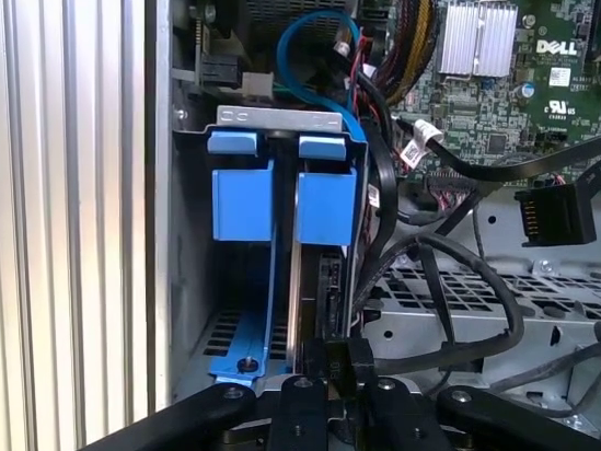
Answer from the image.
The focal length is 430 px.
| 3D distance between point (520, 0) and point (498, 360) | 21.9 centimeters |
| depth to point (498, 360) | 23.1 centimeters |
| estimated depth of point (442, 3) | 26.8 centimeters |
